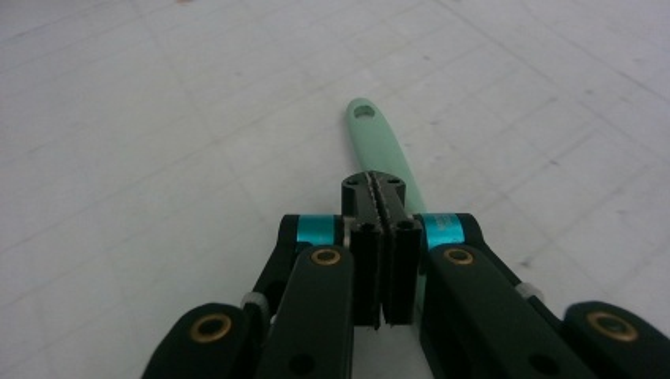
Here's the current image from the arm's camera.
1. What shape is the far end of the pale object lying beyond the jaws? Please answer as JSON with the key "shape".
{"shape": "rounded"}
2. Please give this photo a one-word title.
Gripper
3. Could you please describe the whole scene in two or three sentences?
A black robotic gripper with bright blue accents reaches in from the bottom of the view, its jaws close together. Beyond and partly behind it lies a pale green object with a hole near its end. The surface underneath is whitish, with faint grid-like lines and a few scuffs.
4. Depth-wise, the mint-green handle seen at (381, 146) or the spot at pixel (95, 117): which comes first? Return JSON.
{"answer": "mint-green handle seen at (381, 146)"}
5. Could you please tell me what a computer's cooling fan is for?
It moves air through the computer to carry heat away from its parts.
